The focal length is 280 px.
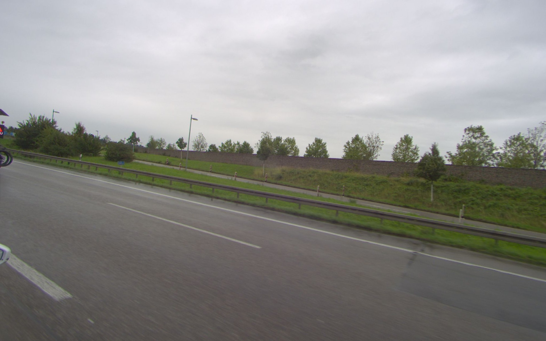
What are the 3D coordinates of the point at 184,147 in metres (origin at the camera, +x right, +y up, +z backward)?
(-17.59, 5.85, -55.09)

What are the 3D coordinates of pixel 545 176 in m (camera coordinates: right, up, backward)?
(24.57, 0.10, -25.45)

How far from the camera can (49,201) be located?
8376 mm

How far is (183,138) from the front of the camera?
182ft

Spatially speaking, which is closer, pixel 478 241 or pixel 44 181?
pixel 478 241

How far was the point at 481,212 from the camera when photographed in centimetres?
2429

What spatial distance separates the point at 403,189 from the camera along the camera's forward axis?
3007 cm

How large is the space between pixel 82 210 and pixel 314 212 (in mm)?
9060

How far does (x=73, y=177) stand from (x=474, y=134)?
42.1m

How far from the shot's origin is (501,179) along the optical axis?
90.2 ft

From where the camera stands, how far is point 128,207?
896 centimetres

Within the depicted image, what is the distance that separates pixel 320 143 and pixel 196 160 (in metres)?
31.1

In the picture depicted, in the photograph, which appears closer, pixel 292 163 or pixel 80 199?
pixel 80 199

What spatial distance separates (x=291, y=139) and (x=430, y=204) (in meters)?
53.1

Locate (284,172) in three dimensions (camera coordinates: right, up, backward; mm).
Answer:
(1502, 754, -40880)

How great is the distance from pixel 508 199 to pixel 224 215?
88.4ft

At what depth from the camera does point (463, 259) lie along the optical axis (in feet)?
26.0

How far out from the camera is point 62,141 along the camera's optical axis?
114ft

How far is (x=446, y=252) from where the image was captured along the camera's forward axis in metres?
8.54

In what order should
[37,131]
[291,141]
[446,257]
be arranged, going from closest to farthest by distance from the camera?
[446,257]
[37,131]
[291,141]

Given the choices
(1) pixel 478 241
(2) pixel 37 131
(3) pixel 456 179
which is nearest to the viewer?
(1) pixel 478 241

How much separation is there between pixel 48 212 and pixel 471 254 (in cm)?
1171

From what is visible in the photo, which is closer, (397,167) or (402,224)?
(402,224)
